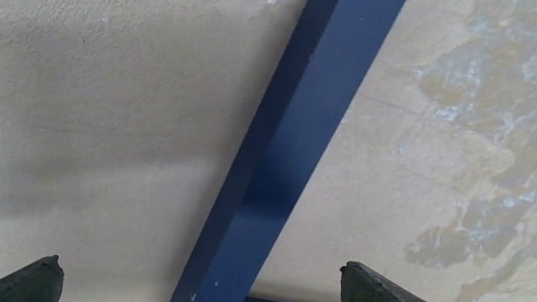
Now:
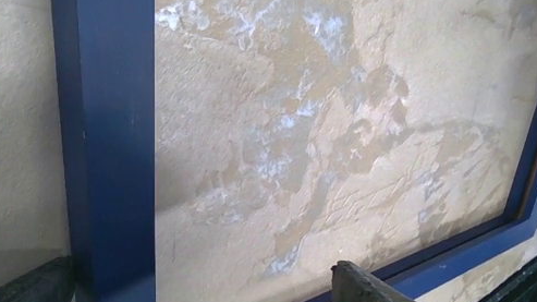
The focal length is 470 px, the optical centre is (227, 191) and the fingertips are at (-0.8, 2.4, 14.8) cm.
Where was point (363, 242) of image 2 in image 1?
out of view
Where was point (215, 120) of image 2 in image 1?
[453, 190]
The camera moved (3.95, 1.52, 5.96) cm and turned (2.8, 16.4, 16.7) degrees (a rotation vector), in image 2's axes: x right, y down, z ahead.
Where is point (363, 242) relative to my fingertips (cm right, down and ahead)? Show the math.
Match in image 1: out of view, so can't triangulate
Depth by eye ≈ 24.9 cm
Right of the camera = (x - centre x) · depth / focal length = (363 - 227) · 24.9 / 470 = 7.2 cm
Down from the camera = (y - centre y) · depth / focal length = (242 - 191) · 24.9 / 470 = 2.7 cm
From the fingertips = (right, down, depth) - fingertips = (7.2, 2.7, 24.9) - (-0.8, 2.4, 14.8) = (8.0, 0.3, 10.1) cm
Would closing now pinch that exact spot? no
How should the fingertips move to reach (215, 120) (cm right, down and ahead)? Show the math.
Match in image 1: (453, 190)
Lens distortion: small
Corrected for the turn = (453, 190) rotated by (-2.8, -16.4, -16.7) degrees = (300, 171)
Shift in x = 300 - 215 = 85 px
Pixels from centre = 300 - 227 = 73 px
Depth = (focal length · move right - pixels from centre · move ahead) / shift = (470 · 3.95 - 73 · 5.96) / 85 = (1856.5 - 435.08) / 85 = 1421.42 / 85 = 16.7 cm
Right of the camera = (x - centre x) · depth / focal length = (215 - 227) · 16.7 / 470 = -0.4 cm
Down from the camera = (y - centre y) · depth / focal length = (120 - 191) · 16.7 / 470 = -2.5 cm
From the fingertips = (right, down, depth) - fingertips = (-0.4, -2.5, 16.7) - (-0.8, 2.4, 14.8) = (0.4, -4.9, 1.9) cm
Would closing now pinch that exact spot? no
